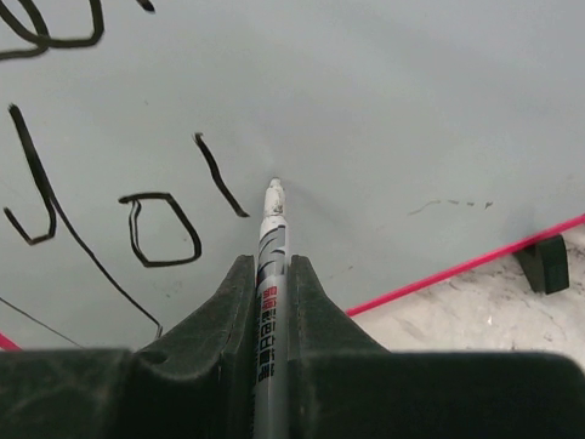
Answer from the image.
How far does the spot at pixel (169, 138) sit from the spot at pixel (193, 201) (metres)? Format: JSON
Answer:
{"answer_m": 0.030}
Let me know the depth of the spot at pixel (503, 61). In metres, please. Format: JSON
Answer:
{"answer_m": 0.185}
What's the z-distance of the spot at pixel (420, 334) from the camera (metres)? Format: JSON
Answer:
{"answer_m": 0.265}
